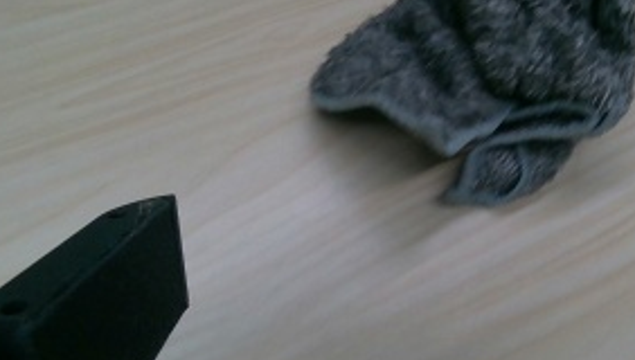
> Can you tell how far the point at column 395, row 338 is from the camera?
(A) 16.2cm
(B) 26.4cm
(A) 16.2cm
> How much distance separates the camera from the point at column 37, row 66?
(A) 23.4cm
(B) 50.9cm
(A) 23.4cm
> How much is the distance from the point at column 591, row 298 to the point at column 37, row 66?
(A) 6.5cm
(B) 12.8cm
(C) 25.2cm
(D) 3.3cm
(C) 25.2cm
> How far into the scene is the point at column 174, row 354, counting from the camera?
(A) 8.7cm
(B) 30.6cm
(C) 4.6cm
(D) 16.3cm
(D) 16.3cm
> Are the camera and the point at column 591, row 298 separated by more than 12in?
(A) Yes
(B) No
(B) No
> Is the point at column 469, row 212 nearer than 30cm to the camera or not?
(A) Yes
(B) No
(A) Yes
